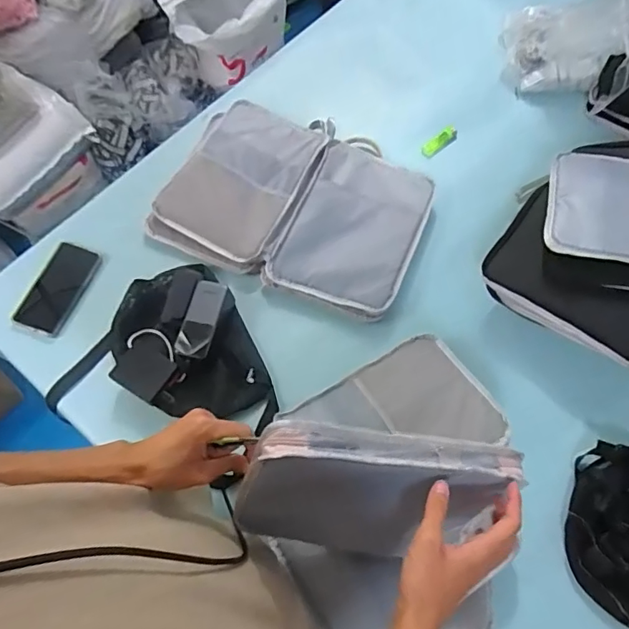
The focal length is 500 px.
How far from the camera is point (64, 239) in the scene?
0.912 m

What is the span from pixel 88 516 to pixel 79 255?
1.968 feet

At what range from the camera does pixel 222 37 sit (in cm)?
166.6

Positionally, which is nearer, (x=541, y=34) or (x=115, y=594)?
(x=115, y=594)

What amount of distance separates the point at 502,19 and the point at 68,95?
1.192 meters

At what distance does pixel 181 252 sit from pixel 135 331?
0.157 metres

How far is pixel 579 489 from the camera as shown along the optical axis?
0.697m

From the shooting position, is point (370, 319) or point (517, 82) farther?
point (517, 82)

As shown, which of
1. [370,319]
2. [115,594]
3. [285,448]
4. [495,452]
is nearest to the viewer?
[115,594]

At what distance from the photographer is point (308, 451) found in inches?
18.06

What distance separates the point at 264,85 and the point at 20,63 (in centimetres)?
94.7

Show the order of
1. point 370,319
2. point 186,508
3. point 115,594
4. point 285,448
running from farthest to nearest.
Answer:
point 370,319
point 186,508
point 285,448
point 115,594

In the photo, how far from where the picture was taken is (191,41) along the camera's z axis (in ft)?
5.446

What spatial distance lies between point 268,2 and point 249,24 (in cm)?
8.7

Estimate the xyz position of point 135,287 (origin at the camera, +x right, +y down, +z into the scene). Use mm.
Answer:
(-293, -40, 864)

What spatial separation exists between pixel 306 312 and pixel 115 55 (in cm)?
124.6

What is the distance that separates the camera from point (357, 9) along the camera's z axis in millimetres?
1133

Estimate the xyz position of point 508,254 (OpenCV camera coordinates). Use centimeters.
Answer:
(30.0, -9.0, 76.2)

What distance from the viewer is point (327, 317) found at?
2.751 feet

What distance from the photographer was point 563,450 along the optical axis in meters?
0.732

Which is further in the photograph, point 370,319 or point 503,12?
point 503,12

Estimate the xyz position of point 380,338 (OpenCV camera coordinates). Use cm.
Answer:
(11.1, 4.3, 82.7)

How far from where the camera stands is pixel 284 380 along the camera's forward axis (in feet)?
2.854
